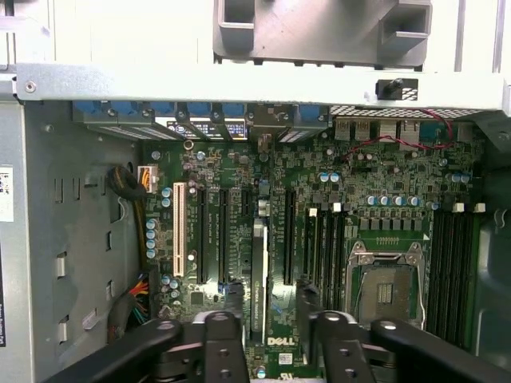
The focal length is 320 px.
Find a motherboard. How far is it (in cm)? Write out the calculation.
Pixel: (314, 209)
Edge pixels: (147, 256), (442, 245)
Apparent span = √((442 − 147)² + (256 − 245)²) = 295 px
True span ≈ 27.9 cm
Distance = focal length × true span ÷ apparent span = 320 × 27.9 ÷ 295 = 30.3 cm
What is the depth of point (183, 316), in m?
0.303
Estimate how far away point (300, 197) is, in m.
0.295
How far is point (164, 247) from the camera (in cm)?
29.7
